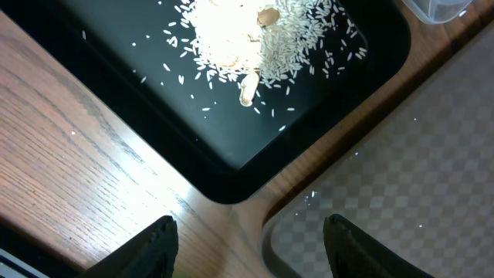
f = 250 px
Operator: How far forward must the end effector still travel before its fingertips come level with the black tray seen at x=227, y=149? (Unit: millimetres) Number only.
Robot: 126
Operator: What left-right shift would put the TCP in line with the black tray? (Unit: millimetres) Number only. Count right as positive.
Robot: -19
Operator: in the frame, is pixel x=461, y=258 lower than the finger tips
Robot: yes
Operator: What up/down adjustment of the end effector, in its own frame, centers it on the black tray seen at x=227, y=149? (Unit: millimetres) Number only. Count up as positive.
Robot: -34
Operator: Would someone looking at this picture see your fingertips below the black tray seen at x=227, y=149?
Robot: yes
